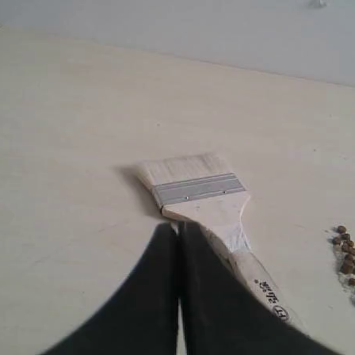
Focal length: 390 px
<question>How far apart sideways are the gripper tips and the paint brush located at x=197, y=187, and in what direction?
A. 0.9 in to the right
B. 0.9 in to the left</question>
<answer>A</answer>
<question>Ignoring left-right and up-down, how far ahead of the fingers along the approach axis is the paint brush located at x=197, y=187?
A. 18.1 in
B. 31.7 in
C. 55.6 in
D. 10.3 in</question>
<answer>D</answer>
